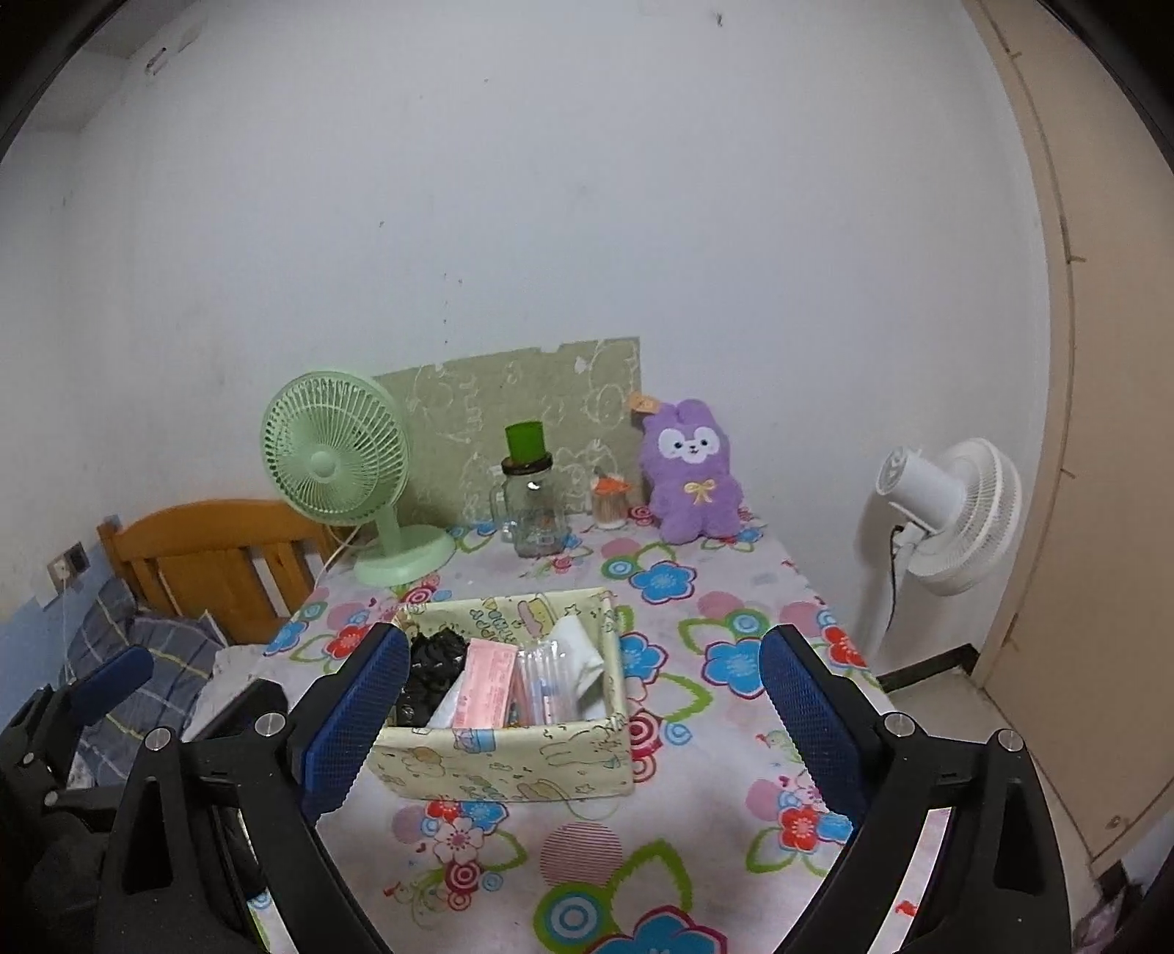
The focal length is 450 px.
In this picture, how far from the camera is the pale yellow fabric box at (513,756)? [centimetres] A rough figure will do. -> The depth is 26 centimetres.
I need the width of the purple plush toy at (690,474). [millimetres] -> About 124 millimetres, judging by the image.
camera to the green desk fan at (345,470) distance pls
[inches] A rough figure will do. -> Close to 20 inches.
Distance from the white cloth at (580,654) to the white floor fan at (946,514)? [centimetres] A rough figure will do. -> Best guess: 66 centimetres.
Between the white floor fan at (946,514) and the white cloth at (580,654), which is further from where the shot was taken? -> Probably the white floor fan.
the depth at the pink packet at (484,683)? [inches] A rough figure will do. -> Maybe 12 inches.
